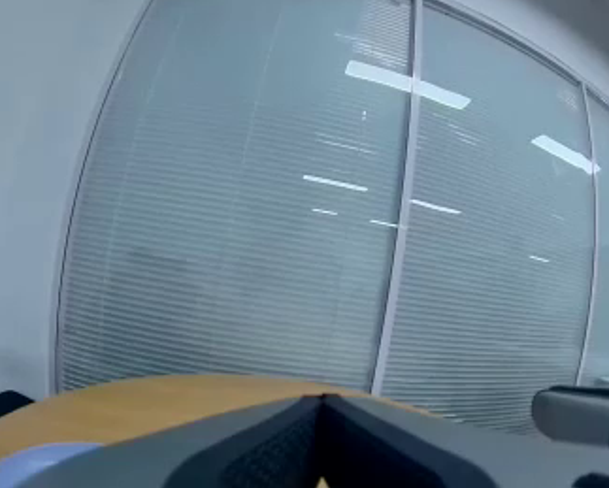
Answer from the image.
<question>How much distance separates the camera from the spot at (310,325) in m?</question>
<answer>approximately 0.834 m</answer>
<question>How much distance separates the camera from the spot at (287,300) in m?</question>
<answer>approximately 0.836 m</answer>
<question>How much distance separates the camera from the spot at (564,130) in m?</question>
<answer>approximately 1.017 m</answer>
<question>How much distance separates the camera from the spot at (83,281) in m?</question>
<answer>approximately 0.781 m</answer>
<question>How much distance separates the camera from the spot at (110,89) in m?</question>
<answer>approximately 0.840 m</answer>
<question>How much distance separates the camera from the spot at (208,213) in m?</question>
<answer>approximately 0.840 m</answer>
